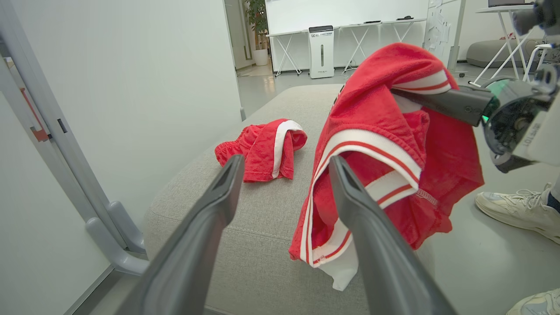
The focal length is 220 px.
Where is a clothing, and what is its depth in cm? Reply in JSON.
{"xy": [267, 143], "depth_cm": 40.2}
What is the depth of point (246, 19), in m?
4.36
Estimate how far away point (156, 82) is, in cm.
74.9
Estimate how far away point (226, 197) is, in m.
0.08
